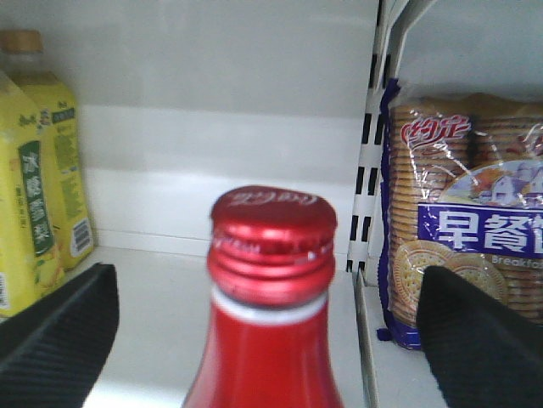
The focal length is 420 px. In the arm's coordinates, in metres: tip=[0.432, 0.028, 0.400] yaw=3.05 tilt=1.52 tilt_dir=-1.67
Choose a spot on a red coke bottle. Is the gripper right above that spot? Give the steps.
Red coke bottle: at (270, 258)
Where the gripper would land: (270, 293)
Gap right in the picture: about -0.001 m
Gap up in the picture: about -0.028 m, after correcting for the viewing angle (in raw pixels, the point is above the landing spot)
Picture right, in the arm's axes = (cos(yaw), sin(yaw)) = (cos(3.05), sin(3.05)) = (-0.996, 0.091)
Picture up, in the arm's axes = (-sin(yaw), cos(yaw)) = (-0.091, -0.996)
Move = gap right * picture right + gap up * picture up = -0.001 * (-0.996, 0.091) + (-0.028) * (-0.091, -0.996) = (0.004, 0.028) m
New position = tip + move = (0.432, 0.028) + (0.004, 0.028) = (0.436, 0.056) m
Length of the move = sqrt(0.004^2 + 0.028^2) = 0.028 m
Lined up (within 0.02 m)? 0.028 >= 0.02, so no
